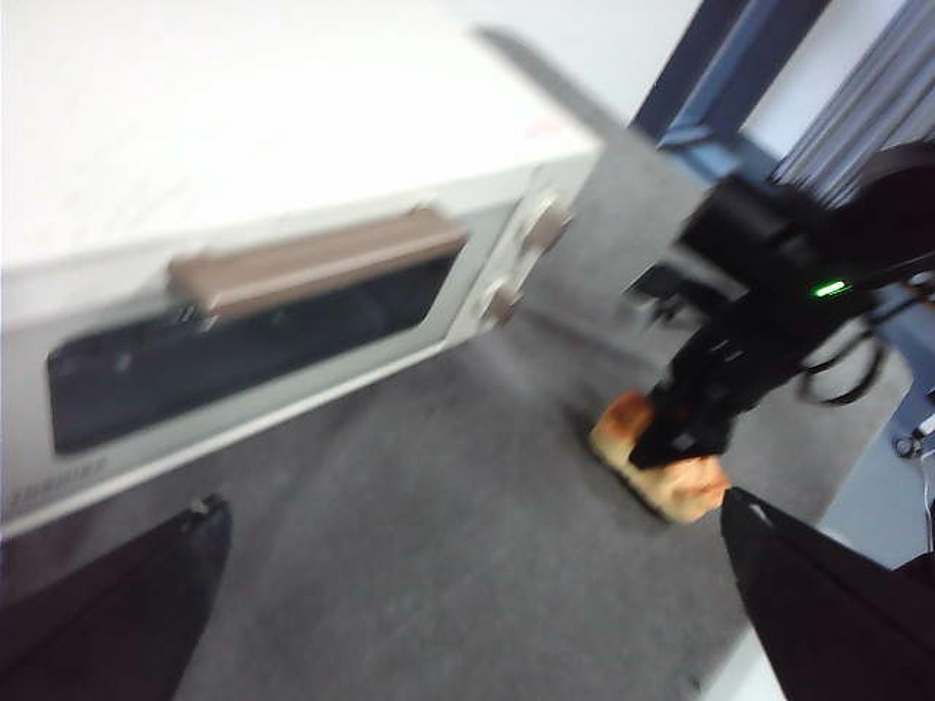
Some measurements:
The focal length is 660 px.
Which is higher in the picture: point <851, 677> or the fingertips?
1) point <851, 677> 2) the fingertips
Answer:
2) the fingertips
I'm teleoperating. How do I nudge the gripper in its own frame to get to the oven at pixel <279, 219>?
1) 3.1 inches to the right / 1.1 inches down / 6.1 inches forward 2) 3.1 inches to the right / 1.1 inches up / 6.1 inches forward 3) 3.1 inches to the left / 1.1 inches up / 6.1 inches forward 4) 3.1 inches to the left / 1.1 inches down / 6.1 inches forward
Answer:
3) 3.1 inches to the left / 1.1 inches up / 6.1 inches forward
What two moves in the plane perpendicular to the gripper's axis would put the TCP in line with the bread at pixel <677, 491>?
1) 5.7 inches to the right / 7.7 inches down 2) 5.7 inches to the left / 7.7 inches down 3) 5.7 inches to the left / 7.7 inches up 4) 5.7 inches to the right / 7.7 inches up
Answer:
1) 5.7 inches to the right / 7.7 inches down
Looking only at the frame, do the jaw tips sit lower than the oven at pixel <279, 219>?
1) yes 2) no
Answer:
1) yes
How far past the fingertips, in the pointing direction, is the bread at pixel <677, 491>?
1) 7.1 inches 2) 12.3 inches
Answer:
2) 12.3 inches
